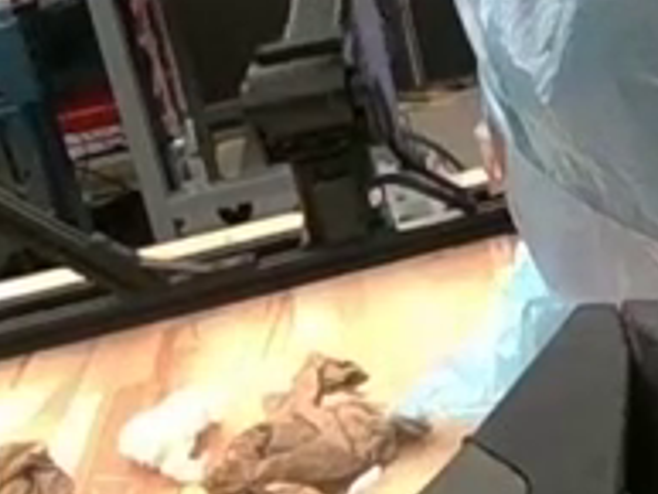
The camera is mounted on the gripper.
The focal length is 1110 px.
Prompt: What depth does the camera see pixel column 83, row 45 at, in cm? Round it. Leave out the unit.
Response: 304

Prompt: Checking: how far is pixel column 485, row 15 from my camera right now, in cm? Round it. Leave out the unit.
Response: 29

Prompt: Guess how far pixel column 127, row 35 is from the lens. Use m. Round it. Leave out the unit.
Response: 2.87

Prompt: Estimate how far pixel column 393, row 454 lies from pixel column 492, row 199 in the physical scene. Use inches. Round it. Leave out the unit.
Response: 13

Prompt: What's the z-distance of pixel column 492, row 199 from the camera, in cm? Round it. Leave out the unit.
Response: 80

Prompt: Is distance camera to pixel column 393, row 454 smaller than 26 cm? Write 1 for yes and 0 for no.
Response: 0

